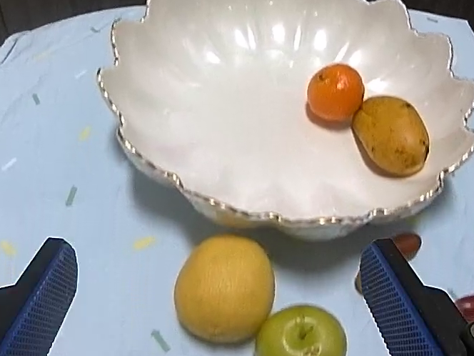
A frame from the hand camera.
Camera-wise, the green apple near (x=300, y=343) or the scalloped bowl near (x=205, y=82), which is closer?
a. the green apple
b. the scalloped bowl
a. the green apple
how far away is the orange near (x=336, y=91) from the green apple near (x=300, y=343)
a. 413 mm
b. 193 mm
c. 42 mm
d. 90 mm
b. 193 mm
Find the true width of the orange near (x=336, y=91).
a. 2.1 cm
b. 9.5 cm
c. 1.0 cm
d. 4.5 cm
d. 4.5 cm
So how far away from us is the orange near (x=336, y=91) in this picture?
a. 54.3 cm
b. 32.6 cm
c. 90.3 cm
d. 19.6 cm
b. 32.6 cm
